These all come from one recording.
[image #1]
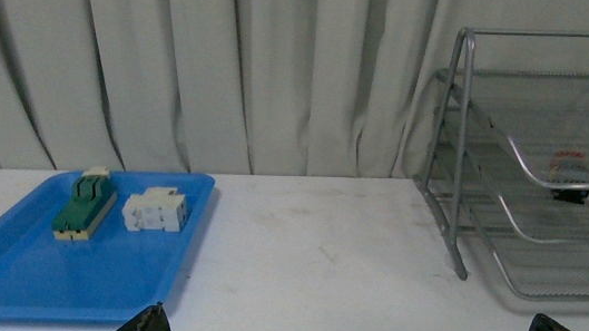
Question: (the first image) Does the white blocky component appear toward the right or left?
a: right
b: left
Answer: b: left

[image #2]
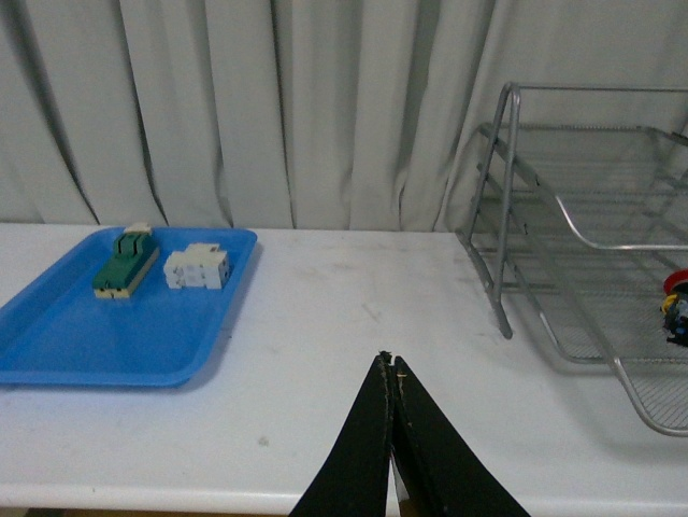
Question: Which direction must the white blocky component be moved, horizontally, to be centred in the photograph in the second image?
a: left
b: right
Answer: b: right

